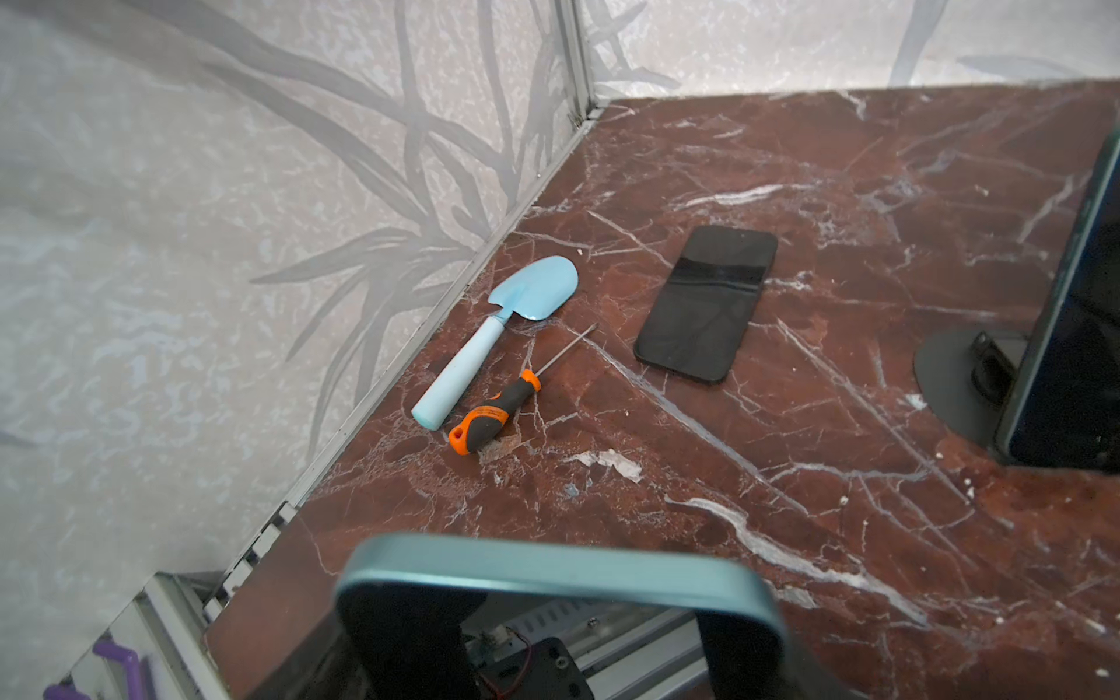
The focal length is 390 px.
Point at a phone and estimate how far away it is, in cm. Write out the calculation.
Position in the image: (694, 329)
Edge pixels: (667, 281), (751, 316)
Apparent size = sqrt((751 - 667)^2 + (316 - 281)^2) = 91 px
Physical size: about 7.2 cm
Distance = focal length * physical size / apparent size = 390 * 7.2 / 91 = 30.9 cm
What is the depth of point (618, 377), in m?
0.31
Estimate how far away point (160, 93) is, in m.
0.26
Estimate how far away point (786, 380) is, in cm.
26.9
